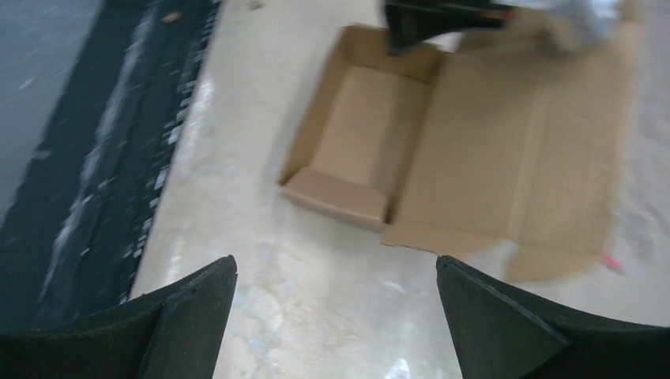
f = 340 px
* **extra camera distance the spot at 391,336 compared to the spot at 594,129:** 10.5 cm
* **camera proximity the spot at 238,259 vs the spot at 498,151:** The spot at 498,151
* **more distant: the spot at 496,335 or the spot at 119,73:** The spot at 119,73
